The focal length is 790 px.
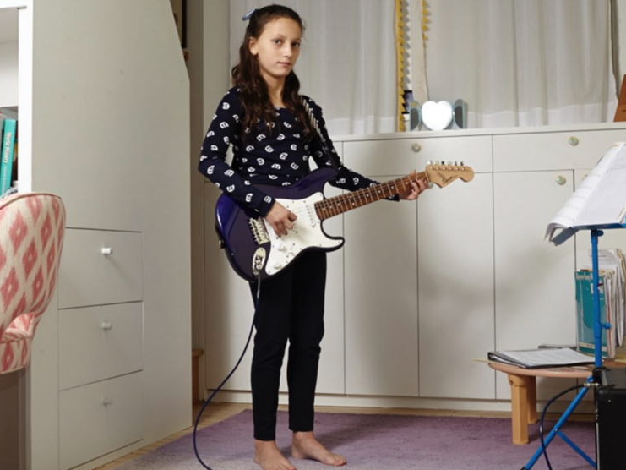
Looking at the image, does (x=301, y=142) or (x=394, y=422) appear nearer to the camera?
(x=301, y=142)

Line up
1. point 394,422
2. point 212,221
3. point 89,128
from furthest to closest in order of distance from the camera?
point 212,221, point 394,422, point 89,128

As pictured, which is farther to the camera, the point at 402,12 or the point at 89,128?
the point at 402,12

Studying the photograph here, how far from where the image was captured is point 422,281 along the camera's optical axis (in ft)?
9.90

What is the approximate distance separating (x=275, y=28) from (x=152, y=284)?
913 millimetres

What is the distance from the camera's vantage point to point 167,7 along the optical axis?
269cm

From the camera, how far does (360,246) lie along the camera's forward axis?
10.2ft

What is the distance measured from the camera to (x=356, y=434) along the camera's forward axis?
2.59 metres

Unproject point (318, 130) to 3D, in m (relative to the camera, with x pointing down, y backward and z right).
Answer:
(-0.31, -2.34, 0.02)

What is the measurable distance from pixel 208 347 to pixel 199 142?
0.90 m

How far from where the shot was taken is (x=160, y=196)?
2.60 meters

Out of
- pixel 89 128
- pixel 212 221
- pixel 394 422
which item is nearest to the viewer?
pixel 89 128

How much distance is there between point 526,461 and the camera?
2.16m

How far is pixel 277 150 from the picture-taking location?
222 centimetres

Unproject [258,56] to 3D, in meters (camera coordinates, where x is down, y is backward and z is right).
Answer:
(-0.51, -2.27, -0.16)

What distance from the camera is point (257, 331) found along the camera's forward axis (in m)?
2.21

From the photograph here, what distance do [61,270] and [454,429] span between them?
138 cm

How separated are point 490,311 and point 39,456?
5.47ft

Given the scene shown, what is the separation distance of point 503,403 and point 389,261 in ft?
2.27

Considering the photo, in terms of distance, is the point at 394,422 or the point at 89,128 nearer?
the point at 89,128

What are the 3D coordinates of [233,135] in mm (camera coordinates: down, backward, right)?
(-276, -2201, -220)

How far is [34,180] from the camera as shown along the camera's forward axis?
1987 millimetres

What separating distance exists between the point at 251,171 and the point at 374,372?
1.20 m
